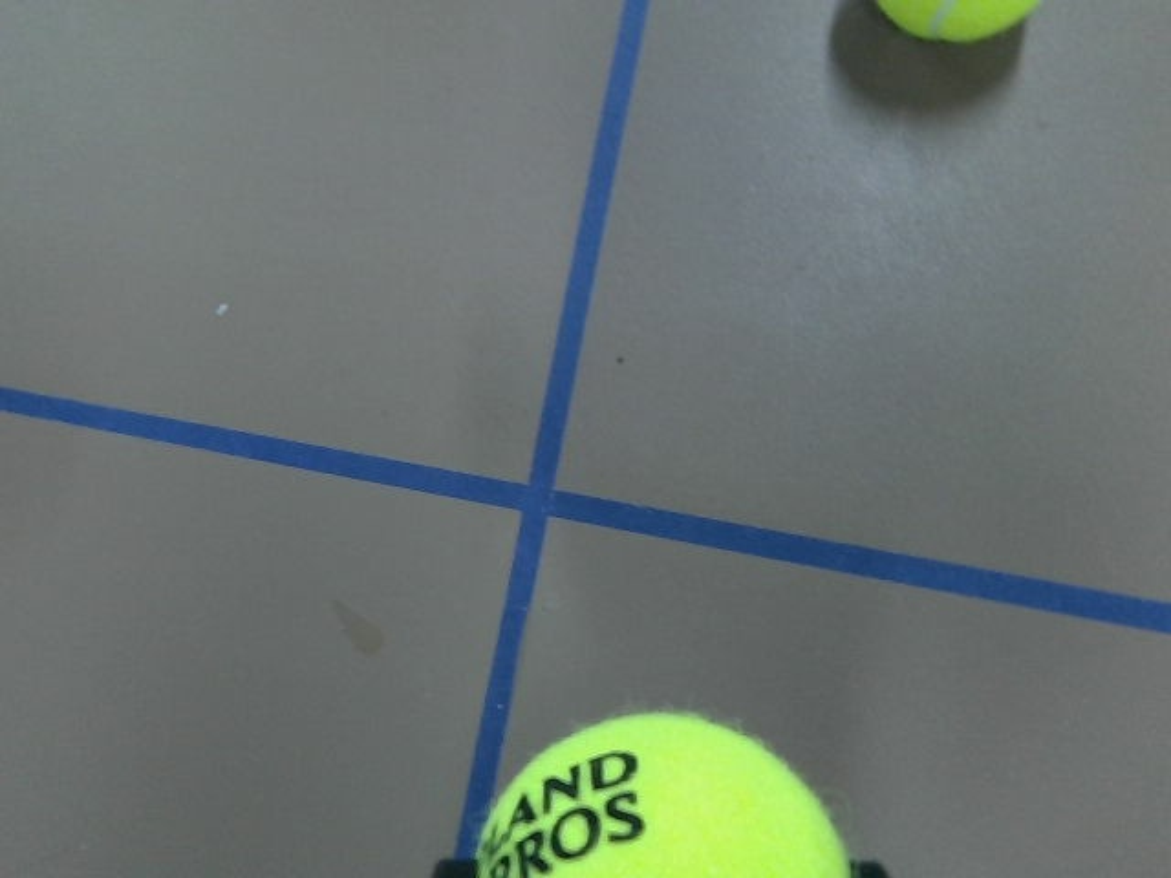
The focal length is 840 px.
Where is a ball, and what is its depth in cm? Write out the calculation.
Position in the image: (644, 794)
Endpoints: (502, 795), (815, 795)
Span in pixels = 815 - 502 = 313 px
Physical span: about 5.9 cm
Distance = focal length * physical span / span in pixels = 840 * 5.9 / 313 = 15.8 cm
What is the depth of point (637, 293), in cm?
32.2
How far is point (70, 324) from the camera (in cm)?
35.9
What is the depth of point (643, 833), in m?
0.141
